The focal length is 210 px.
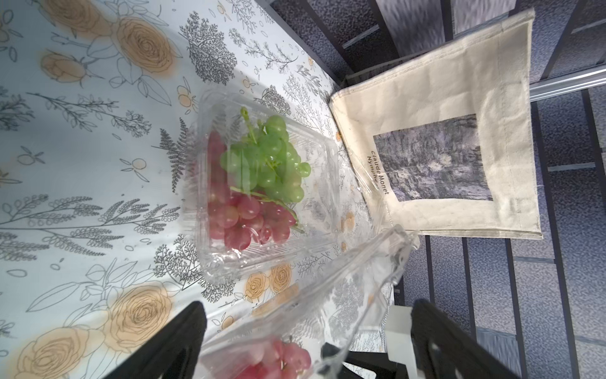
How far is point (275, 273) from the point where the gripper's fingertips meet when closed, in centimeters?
17.9

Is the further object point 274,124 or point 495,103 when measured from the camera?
point 495,103

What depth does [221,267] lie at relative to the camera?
0.207 meters

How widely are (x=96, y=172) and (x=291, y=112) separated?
22.8cm

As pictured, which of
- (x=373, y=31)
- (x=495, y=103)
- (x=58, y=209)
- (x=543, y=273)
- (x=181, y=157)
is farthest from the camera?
(x=543, y=273)

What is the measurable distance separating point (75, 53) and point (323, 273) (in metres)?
0.347

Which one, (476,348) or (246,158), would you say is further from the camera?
(246,158)

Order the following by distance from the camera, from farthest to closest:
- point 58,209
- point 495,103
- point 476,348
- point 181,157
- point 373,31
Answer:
point 373,31 > point 495,103 > point 181,157 > point 58,209 > point 476,348

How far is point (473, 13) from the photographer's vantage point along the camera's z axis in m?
0.355

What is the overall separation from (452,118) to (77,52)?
41.3cm

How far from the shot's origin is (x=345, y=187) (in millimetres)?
440

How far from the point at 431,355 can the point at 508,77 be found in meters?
0.328

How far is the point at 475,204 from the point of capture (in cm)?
39.6

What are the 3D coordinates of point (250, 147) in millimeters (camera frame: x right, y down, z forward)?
(-46, -31, 177)

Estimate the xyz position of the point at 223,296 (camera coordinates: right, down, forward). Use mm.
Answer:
(-80, 98, 206)

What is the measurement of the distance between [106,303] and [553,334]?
0.818m

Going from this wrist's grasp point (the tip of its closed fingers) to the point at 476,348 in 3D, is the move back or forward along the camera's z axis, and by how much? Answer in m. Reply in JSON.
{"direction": "back", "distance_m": 0.029}

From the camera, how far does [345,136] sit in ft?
1.395

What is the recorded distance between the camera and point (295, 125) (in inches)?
12.48

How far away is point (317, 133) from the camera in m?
0.363

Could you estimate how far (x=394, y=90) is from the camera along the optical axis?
0.358m

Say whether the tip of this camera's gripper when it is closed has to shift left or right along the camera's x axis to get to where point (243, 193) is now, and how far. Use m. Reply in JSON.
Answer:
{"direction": "left", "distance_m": 0.052}

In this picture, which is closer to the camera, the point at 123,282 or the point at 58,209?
the point at 58,209

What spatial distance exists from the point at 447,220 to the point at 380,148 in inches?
8.28

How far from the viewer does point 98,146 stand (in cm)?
14.4

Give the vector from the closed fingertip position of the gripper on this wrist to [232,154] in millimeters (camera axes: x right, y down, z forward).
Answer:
(-61, -76, 80)

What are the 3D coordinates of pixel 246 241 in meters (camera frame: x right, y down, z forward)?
(-0.053, 0.045, 0.189)
